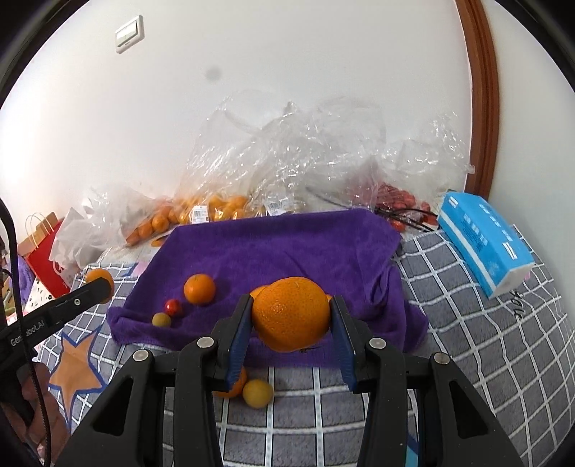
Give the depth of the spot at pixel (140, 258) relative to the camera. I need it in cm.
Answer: around 36.3 centimeters
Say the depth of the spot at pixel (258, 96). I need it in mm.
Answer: around 361 millimeters
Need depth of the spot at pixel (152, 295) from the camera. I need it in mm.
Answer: around 265 millimeters
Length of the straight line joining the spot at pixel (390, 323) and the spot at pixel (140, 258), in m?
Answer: around 0.431 meters
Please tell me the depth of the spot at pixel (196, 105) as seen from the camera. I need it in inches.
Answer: around 14.4 inches
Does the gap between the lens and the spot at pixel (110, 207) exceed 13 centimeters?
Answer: yes
